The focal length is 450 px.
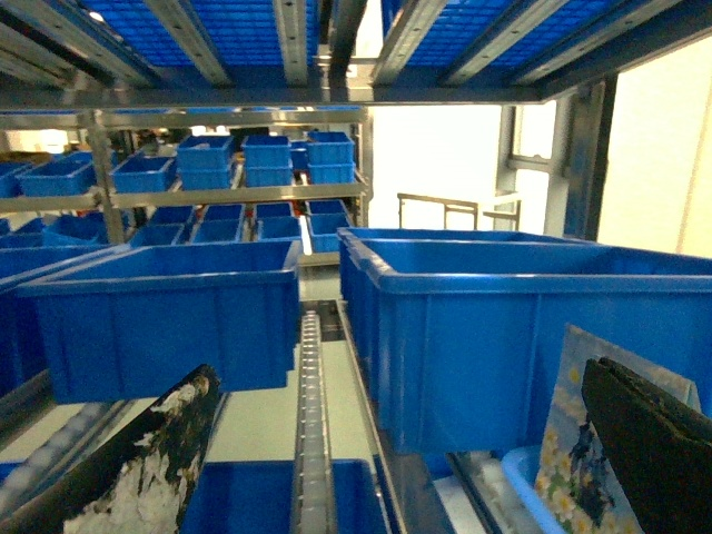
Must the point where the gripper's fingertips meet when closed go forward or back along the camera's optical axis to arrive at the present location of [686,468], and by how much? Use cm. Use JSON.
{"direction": "back", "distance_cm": 2.7}

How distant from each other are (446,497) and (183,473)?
1.128 ft

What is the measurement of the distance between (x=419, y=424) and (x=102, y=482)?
1.237 feet

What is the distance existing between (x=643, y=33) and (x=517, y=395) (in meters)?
0.599

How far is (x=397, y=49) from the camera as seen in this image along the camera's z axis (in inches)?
27.85

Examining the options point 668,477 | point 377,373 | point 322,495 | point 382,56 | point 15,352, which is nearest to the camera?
point 668,477

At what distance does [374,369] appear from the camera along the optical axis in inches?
19.38

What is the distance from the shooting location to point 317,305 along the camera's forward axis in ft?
3.445

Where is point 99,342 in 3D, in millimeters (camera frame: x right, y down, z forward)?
(-351, 87, 586)

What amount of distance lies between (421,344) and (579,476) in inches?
6.14

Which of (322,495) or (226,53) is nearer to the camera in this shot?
(322,495)

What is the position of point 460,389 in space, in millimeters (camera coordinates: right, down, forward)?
(86, 105, 413)

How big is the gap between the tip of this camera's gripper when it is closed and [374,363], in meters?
0.394

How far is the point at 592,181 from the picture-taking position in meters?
0.879

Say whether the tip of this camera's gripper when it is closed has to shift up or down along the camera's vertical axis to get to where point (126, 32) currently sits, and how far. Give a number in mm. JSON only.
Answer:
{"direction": "up", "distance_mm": 391}

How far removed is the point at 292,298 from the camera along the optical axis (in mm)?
633

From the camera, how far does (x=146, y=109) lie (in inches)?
34.51

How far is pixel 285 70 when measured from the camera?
78.9 cm

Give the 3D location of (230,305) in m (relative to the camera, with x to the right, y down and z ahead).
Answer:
(-0.182, 0.040, 0.602)

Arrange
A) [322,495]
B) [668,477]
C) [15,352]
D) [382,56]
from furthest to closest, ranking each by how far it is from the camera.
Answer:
[382,56] → [15,352] → [322,495] → [668,477]

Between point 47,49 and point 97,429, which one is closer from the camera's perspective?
point 97,429

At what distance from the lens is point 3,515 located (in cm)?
40.3

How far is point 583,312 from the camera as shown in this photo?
0.411 meters

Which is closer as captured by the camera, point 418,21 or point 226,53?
point 418,21

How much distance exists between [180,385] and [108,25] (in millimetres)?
759

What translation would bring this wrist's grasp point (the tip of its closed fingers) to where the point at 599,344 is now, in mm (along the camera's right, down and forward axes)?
(157, 26, 217)

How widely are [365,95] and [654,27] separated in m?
0.491
